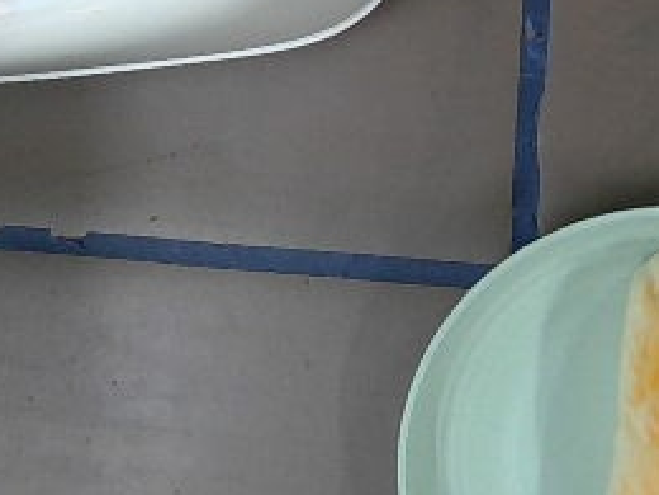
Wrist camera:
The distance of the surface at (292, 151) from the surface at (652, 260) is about 5.5 inches.
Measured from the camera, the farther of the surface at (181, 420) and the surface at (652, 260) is the surface at (181, 420).
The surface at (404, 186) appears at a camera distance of 17.6 inches.
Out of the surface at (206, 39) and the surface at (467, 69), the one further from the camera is the surface at (467, 69).
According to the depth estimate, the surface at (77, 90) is 18.4 inches from the camera.
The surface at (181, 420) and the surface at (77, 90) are 5.4 inches apart.
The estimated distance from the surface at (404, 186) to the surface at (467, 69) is 2.0 inches.
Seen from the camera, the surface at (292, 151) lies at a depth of 17.9 inches.
